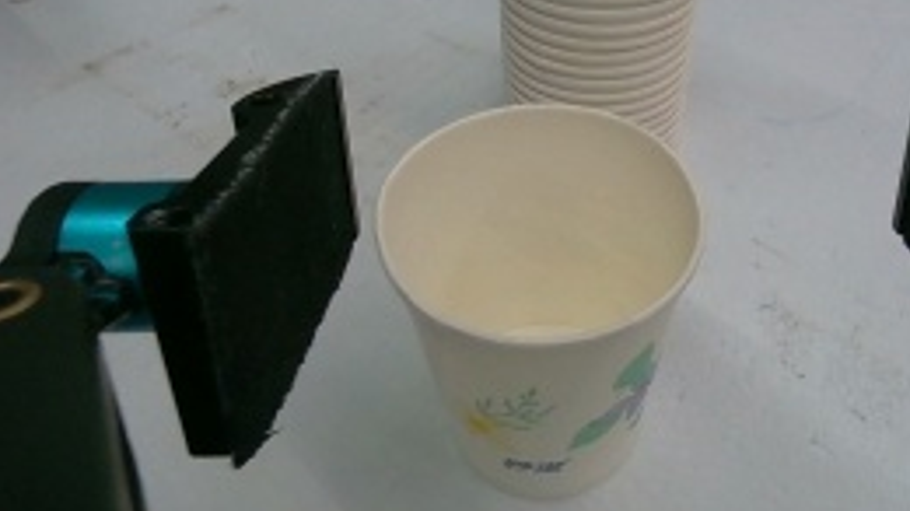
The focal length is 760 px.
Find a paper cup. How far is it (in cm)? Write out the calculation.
Pixel: (537, 211)
Endpoints: (491, 112), (630, 448)
Span in pixels = sqrt((630 - 491)^2 + (448 - 112)^2) = 364 px
Physical span ≈ 9.2 cm
Distance = focal length * physical span / span in pixels = 760 * 9.2 / 364 = 19.2 cm
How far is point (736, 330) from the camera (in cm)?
23.9
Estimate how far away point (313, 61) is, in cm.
35.3
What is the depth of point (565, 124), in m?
0.195
